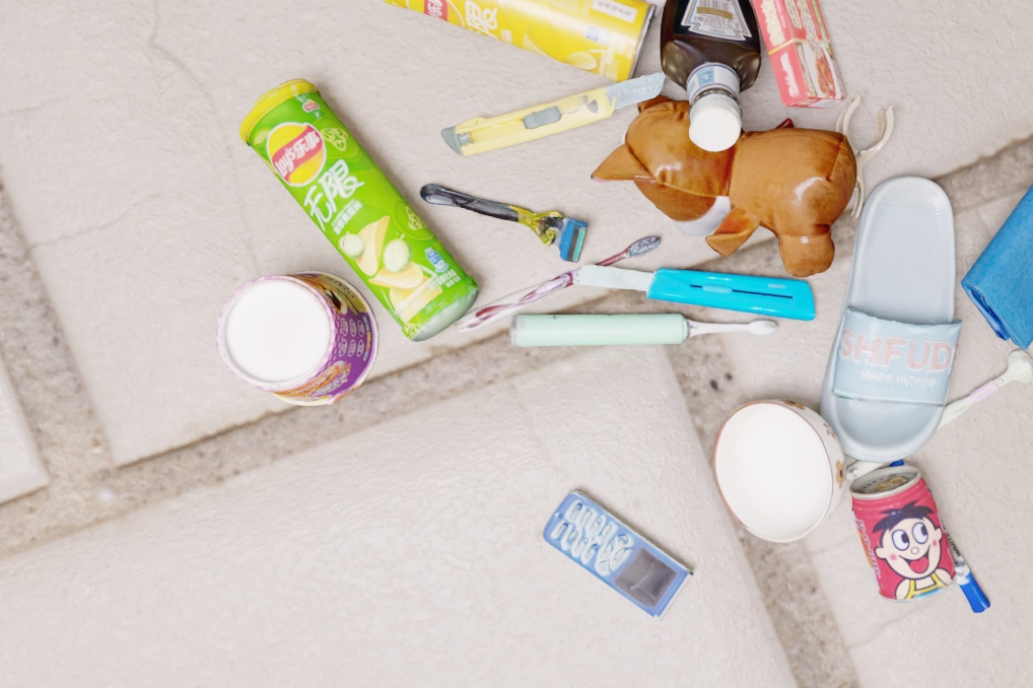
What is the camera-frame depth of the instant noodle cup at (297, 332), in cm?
71.8
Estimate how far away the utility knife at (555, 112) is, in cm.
76.4
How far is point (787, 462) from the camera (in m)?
0.72
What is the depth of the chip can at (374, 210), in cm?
73.9
